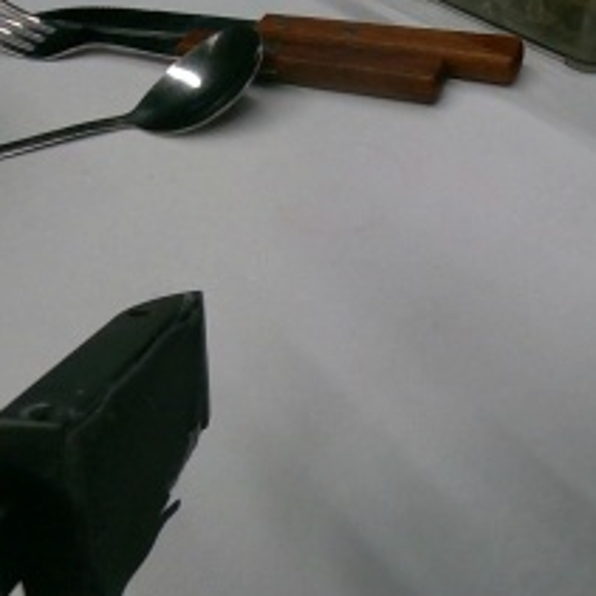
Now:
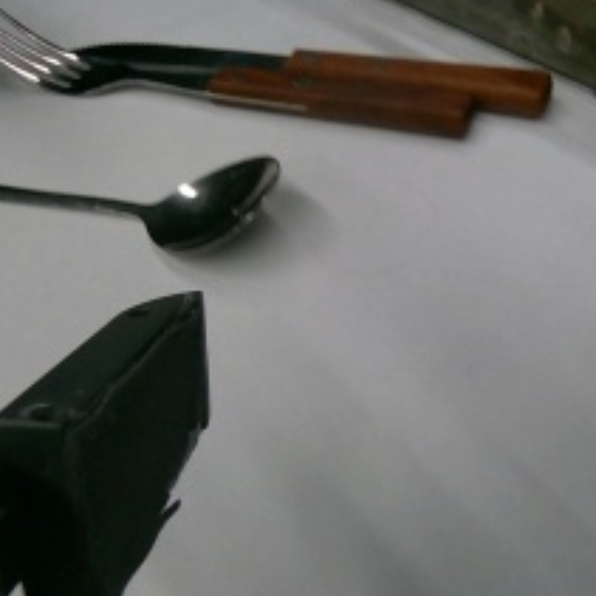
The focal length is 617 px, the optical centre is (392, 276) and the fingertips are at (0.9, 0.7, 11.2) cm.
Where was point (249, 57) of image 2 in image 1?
[219, 21]
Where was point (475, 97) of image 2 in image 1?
[446, 62]
